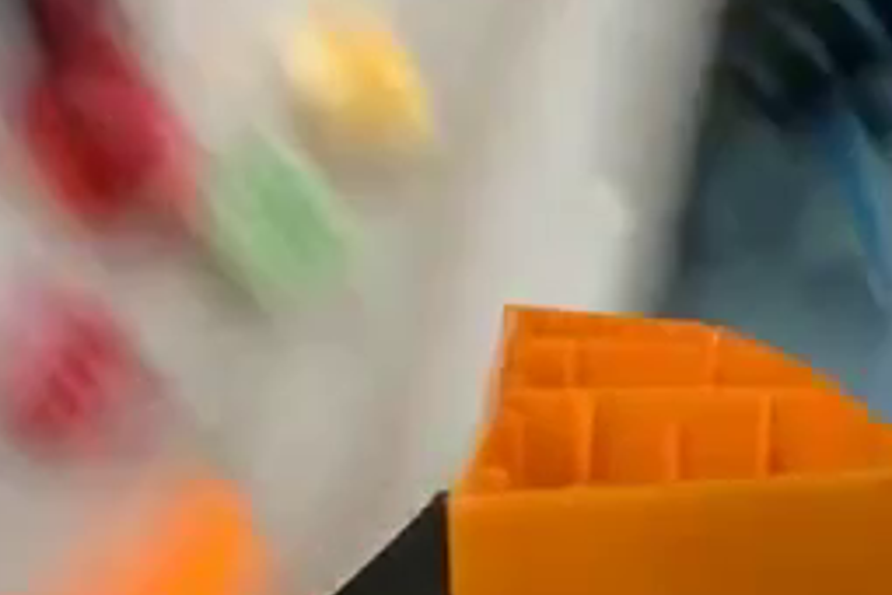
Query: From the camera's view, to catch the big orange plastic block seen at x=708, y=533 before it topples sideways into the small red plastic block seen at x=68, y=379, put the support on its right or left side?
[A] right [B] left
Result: [B] left
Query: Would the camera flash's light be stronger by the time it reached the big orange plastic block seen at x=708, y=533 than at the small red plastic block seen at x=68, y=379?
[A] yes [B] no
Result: [A] yes
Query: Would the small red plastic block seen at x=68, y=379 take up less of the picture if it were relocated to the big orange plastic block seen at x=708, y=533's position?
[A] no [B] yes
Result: [A] no
